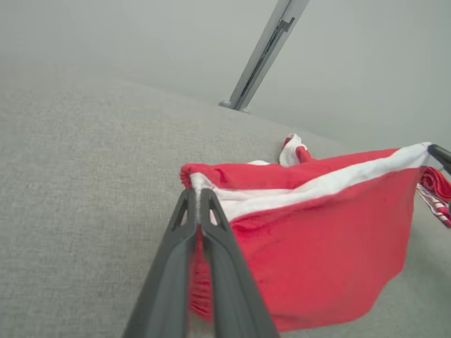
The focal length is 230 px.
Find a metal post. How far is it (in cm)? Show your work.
Location: (259, 57)
Endpoints: (255, 47), (275, 58)
Span in pixels = sqrt((275 - 255)^2 + (58 - 47)^2) = 23 px
Actual span ≈ 6.5 cm
Depth = focal length * actual span / span in pixels = 230 * 6.5 / 23 = 65.0 cm
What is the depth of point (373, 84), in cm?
72.6
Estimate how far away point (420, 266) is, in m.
0.29
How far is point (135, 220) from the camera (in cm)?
19.0
